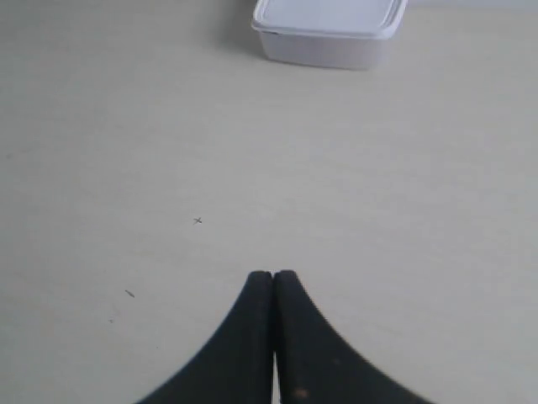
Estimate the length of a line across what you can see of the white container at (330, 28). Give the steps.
Actual span ≈ 17.2 cm
Opposite edges: (258, 34), (393, 34)
Span in the image = 393 - 258 = 135 px
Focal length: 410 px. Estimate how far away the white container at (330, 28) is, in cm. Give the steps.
Distance from the camera = focal length × actual span / span in the image = 410 × 17.2 / 135 = 52.2 cm
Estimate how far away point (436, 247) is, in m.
0.416
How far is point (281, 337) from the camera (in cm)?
9.1
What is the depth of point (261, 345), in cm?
8.0
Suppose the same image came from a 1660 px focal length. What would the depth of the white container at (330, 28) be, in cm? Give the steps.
Distance from the camera = focal length × actual span / span in the image = 1660 × 17.2 / 135 = 211.5 cm
